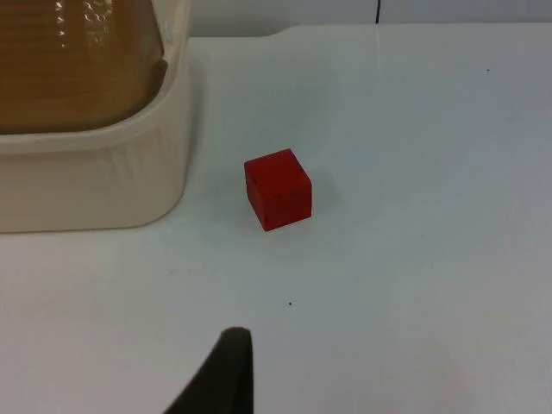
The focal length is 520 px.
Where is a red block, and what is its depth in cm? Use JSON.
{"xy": [277, 180], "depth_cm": 47.5}
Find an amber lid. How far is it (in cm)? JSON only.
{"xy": [81, 68], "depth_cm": 38.7}
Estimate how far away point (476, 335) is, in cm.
42.2
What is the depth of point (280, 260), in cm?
47.7
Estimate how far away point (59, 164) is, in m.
0.42
